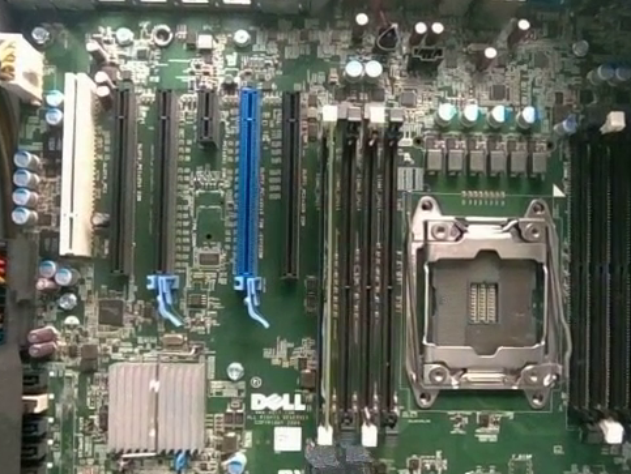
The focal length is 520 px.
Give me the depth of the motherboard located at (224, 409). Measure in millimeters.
Around 248 millimeters

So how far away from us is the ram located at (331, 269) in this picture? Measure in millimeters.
Around 237 millimeters

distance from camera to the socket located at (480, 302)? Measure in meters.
Around 0.253 meters

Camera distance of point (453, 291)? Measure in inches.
Around 9.9 inches

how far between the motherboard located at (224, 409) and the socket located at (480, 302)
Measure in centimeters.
Around 13.7 centimeters

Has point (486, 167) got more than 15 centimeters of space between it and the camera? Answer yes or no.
Yes

